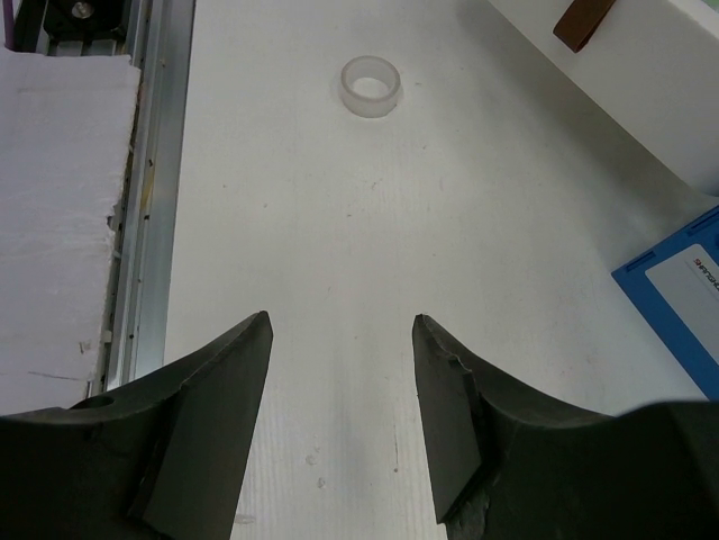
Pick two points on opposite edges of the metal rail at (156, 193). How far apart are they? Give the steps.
Actual span: about 4.0 cm
Edge pixels: (131, 191), (178, 196)
Apparent span = sqrt((178 - 131)^2 + (196 - 191)^2) = 47 px
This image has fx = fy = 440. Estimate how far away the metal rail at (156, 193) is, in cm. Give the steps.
Depth = focal length * actual span / apparent span = 440 * 4.0 / 47 = 37.4 cm
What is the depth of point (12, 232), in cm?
32.8
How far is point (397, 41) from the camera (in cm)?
40.6
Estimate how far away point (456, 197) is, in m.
0.351
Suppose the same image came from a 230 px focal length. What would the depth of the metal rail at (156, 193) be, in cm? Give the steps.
Depth = focal length * actual span / apparent span = 230 * 4.0 / 47 = 19.6 cm
